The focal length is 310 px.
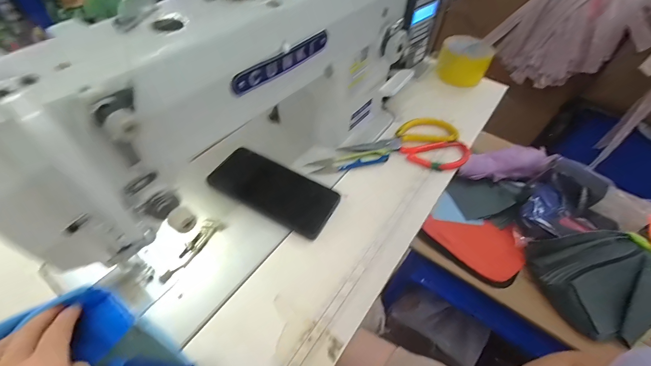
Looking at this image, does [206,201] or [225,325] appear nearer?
[225,325]

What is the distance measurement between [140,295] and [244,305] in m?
0.10

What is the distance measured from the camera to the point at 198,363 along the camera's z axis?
0.901ft

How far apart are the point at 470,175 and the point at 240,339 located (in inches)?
24.06

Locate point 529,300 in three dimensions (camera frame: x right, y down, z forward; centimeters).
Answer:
(37.0, 21.5, 55.8)

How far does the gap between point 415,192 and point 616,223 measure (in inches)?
21.81

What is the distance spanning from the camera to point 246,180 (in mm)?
401

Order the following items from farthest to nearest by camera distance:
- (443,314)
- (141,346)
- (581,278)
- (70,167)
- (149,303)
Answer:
(443,314) > (581,278) > (149,303) > (141,346) > (70,167)

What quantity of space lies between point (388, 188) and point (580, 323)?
45.0 cm

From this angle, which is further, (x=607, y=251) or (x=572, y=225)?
(x=572, y=225)

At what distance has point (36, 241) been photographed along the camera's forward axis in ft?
0.60

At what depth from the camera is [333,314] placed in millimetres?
312

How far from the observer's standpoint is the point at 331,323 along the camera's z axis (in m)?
0.31

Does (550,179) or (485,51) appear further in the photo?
(550,179)

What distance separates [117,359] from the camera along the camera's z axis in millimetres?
262

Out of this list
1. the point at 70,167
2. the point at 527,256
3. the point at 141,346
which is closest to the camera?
the point at 70,167

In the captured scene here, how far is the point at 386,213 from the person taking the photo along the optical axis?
39.6cm

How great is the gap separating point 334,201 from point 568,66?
3.400ft

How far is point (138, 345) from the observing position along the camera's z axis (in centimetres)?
27.3

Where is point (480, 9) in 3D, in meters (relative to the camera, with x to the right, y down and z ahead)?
(0.531, -0.593, 1.051)

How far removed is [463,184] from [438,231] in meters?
0.13

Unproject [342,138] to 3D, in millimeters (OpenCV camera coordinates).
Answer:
(24, -66, 451)

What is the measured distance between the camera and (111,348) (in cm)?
26.7
